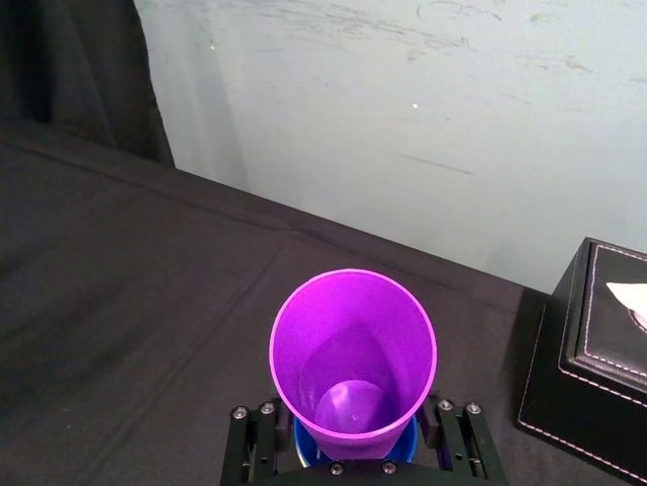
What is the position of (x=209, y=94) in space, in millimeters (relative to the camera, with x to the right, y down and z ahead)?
(-243, -319, 819)

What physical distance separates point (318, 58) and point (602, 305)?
555 mm

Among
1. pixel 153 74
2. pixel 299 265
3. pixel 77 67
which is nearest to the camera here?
pixel 299 265

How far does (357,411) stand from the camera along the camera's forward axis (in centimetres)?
18.9

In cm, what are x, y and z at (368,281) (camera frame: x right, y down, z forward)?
(1.7, 1.3, 16.1)

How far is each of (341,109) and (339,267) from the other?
0.37 m

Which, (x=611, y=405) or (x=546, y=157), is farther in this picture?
(x=546, y=157)

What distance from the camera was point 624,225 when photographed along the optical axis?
0.56 metres

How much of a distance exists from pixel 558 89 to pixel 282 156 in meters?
0.50

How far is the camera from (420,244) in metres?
0.78

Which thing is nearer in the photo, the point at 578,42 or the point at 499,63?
the point at 578,42

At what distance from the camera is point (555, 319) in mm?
303

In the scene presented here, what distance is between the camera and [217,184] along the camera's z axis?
0.53 m

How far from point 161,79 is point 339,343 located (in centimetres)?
87.8

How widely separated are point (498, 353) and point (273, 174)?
641mm

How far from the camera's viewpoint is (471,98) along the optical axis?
1.852ft

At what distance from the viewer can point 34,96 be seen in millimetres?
694

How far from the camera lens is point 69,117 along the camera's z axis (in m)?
0.75

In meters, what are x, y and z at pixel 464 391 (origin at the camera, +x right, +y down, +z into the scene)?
(0.111, 0.114, 0.320)

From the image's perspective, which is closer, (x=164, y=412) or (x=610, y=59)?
(x=164, y=412)

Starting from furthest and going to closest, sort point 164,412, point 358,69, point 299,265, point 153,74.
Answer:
point 153,74
point 358,69
point 299,265
point 164,412

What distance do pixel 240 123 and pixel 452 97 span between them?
44.1 centimetres

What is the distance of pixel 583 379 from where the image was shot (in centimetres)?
23.3
